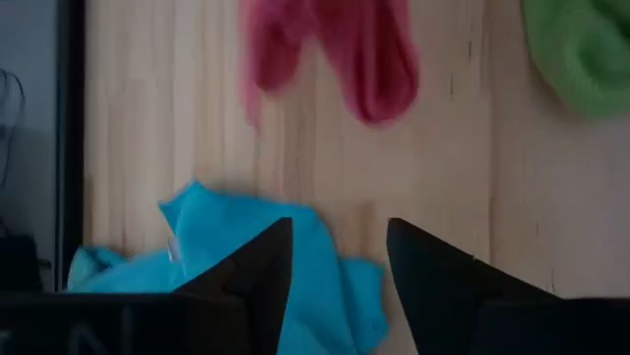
Input: Along the viewing direction, how far away is the spot at pixel <380, 28>? In inches, please. No need to be exact. Tell me briefly.
Output: About 8 inches.
Input: I'm trying to figure out if the spot at pixel <395, 179> or the spot at pixel <604, 45> is closer to the camera. Which? Answer in a sentence.
Output: That would be the spot at pixel <604, 45>.
Input: I need to know: is the spot at pixel <279, 166> nearer the camera than the spot at pixel <481, 236> is? True or false?
Output: False
Input: Depth of the spot at pixel <427, 261> from the viewer? In inches, please. No need to be exact. Tell me briefly.
Output: Estimated at 3 inches.
Input: How far from the camera would you say the spot at pixel <570, 35> is? In inches, please. No need to be exact. Tell me briefly.
Output: Approximately 6 inches.
